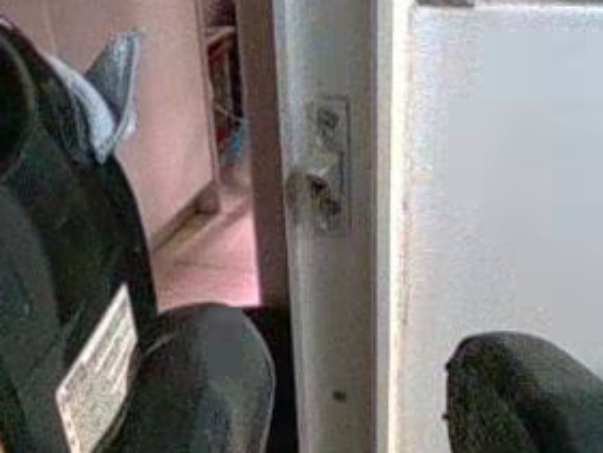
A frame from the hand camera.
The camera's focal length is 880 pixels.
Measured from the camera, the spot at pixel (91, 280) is 0.279 metres away.
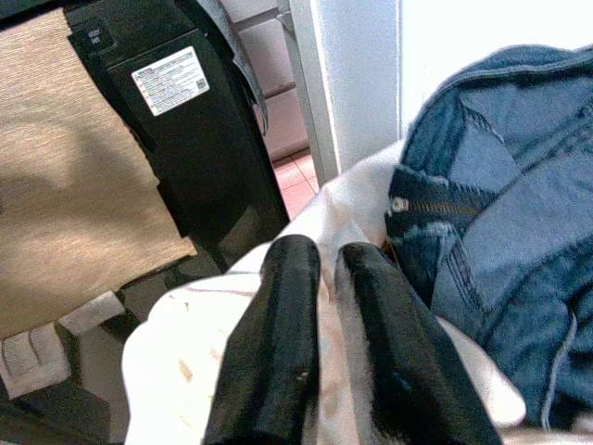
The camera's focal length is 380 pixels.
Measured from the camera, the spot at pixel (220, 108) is 0.422 metres away.
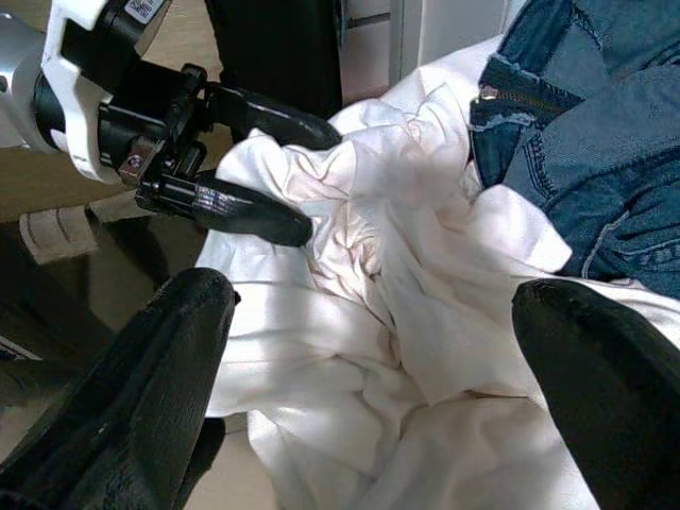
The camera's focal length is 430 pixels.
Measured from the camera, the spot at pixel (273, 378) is 0.169 metres away.
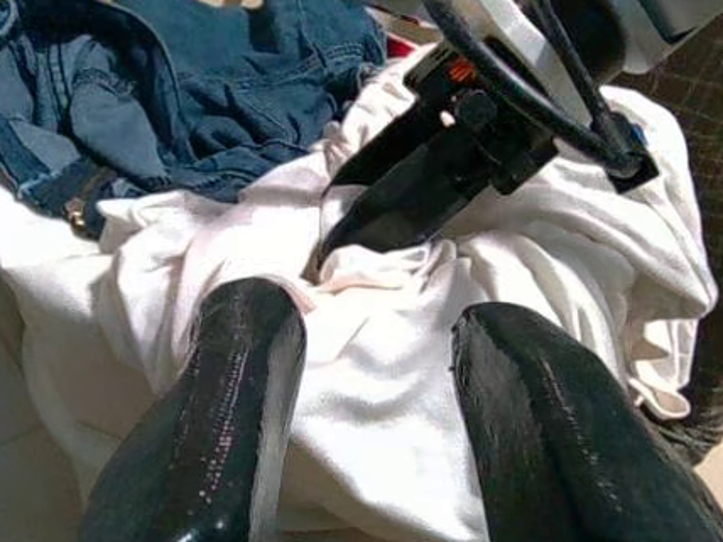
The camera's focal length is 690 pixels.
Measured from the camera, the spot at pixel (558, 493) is 0.065 metres away.
